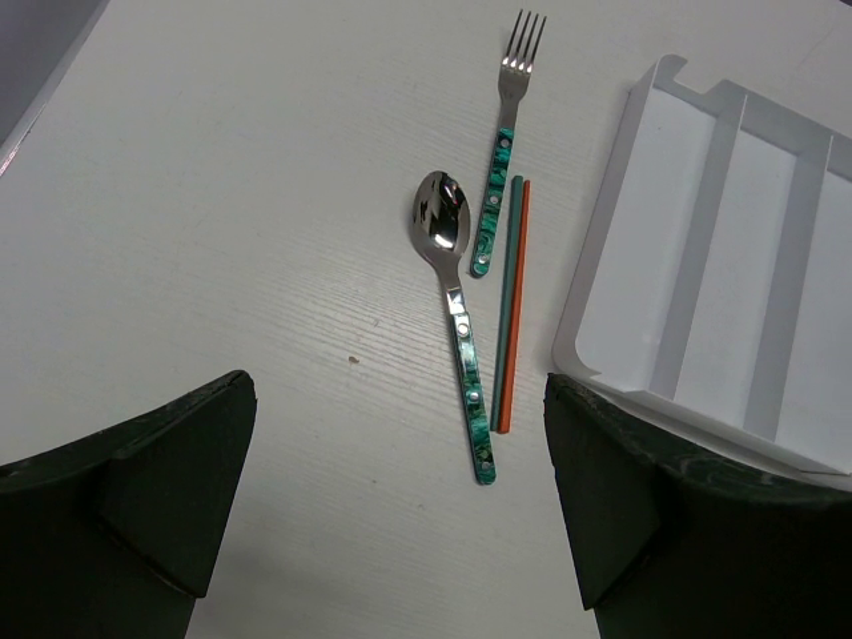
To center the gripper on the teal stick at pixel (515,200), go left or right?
right
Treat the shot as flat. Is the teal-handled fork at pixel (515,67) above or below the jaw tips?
In the shot, the teal-handled fork at pixel (515,67) is above the jaw tips.
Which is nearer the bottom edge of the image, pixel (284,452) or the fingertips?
Pixel (284,452) is nearer the bottom of the image than the fingertips.
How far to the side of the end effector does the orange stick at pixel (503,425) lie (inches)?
2.5 inches right, more or less.
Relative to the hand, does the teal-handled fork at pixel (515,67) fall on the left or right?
Going by the photo, right.
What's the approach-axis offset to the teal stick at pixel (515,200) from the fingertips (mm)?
238 millimetres from the fingertips.
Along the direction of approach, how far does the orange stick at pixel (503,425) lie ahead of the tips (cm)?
9.0 centimetres ahead.
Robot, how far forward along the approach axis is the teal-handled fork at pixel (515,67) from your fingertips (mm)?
339 millimetres along the approach axis.
